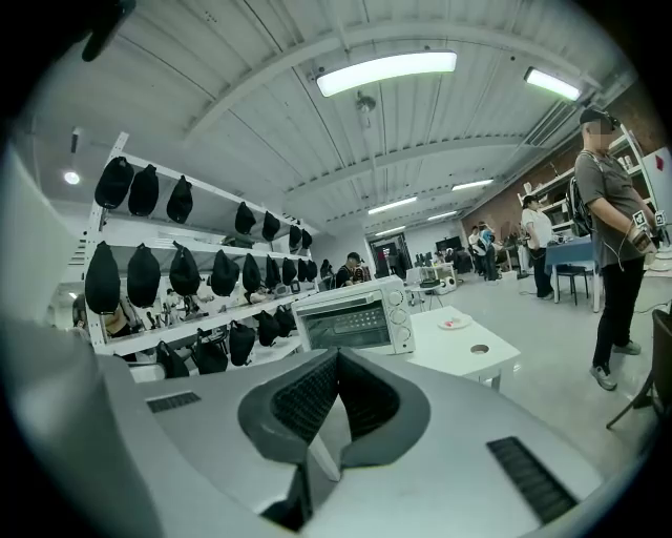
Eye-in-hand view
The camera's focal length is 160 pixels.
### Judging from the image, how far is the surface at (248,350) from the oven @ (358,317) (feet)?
approximately 2.3 ft

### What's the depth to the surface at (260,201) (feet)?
approximately 8.1 ft

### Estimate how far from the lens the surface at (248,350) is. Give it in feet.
approximately 2.6 ft

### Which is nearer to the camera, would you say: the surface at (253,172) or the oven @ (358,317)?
the oven @ (358,317)

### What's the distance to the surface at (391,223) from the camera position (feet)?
approximately 14.8 ft

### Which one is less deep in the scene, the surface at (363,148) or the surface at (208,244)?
the surface at (208,244)

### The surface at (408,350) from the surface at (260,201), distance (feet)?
approximately 9.7 ft

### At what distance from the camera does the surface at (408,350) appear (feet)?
approximately 1.5 ft

